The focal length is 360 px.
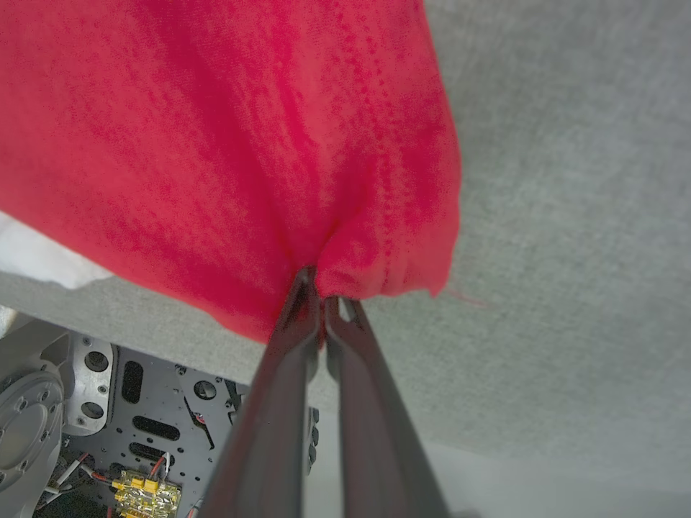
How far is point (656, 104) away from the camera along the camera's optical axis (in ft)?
0.32

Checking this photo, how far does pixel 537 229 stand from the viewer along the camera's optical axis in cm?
11.5

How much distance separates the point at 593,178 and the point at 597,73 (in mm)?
29

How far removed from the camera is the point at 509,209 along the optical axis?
0.11 metres

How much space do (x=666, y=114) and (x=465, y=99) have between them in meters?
0.06

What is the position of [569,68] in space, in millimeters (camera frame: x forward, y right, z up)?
(94, 59, 50)

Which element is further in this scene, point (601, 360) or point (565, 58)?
point (601, 360)

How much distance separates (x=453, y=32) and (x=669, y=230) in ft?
0.29

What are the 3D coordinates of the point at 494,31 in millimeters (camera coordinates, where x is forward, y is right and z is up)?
(87, 36, 56)

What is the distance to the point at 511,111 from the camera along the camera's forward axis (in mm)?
98

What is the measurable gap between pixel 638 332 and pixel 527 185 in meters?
0.07

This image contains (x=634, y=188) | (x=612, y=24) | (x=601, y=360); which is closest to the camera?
(x=612, y=24)

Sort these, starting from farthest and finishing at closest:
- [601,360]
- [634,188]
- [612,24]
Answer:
1. [601,360]
2. [634,188]
3. [612,24]

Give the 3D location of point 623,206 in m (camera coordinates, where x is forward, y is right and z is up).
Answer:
(0.109, 0.083, 0.016)

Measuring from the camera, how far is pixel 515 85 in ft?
0.31

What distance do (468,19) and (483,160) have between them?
37 millimetres

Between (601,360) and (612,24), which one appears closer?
(612,24)

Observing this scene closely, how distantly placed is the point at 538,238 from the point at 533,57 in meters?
0.05

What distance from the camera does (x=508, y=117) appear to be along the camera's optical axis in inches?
3.89

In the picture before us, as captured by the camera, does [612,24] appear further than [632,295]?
No

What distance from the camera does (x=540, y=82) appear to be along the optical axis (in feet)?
0.31

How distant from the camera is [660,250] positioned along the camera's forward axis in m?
0.11

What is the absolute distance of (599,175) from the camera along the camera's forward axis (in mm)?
108
